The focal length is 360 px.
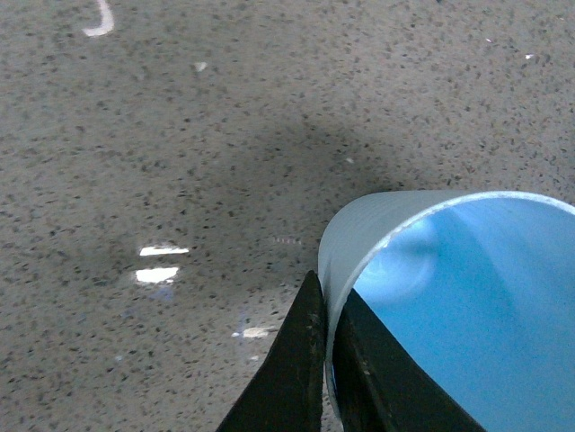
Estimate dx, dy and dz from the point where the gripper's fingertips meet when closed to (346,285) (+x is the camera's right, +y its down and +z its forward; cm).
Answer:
(0.2, -0.5, -2.5)

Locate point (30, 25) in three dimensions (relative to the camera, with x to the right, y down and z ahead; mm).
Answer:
(-98, -75, 137)

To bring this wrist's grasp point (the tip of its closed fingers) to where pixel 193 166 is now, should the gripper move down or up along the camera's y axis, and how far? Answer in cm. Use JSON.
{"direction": "up", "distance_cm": 4.2}

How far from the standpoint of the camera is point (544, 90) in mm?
184

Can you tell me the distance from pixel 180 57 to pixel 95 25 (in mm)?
34

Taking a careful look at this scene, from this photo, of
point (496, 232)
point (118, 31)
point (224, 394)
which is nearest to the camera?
point (496, 232)

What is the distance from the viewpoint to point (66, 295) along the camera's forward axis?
0.485 feet

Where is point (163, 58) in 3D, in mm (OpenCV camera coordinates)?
(-51, -67, 147)

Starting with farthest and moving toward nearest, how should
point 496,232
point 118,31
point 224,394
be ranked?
point 224,394 > point 118,31 > point 496,232

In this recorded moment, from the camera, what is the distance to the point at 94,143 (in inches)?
5.69

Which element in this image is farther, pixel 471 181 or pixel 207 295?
pixel 471 181

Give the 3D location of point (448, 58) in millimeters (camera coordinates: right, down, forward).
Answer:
(78, -78, 172)

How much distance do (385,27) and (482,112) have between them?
2.52 inches

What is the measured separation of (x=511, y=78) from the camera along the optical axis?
180mm

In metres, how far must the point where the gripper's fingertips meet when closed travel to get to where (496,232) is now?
0.065

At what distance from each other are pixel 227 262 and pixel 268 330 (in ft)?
0.124

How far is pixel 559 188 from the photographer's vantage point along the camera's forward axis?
192mm

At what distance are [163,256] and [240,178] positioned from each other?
0.047 m

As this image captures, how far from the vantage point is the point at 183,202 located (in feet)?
0.505

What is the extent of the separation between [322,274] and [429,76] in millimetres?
119

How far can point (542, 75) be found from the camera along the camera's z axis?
0.601ft

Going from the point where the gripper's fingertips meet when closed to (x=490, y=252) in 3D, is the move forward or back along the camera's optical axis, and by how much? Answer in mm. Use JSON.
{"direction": "forward", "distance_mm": 27}

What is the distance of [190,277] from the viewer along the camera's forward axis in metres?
0.158

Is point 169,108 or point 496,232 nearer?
point 496,232

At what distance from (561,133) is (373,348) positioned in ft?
0.620

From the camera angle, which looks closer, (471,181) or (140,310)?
(140,310)

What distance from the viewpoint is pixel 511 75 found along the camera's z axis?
0.180m
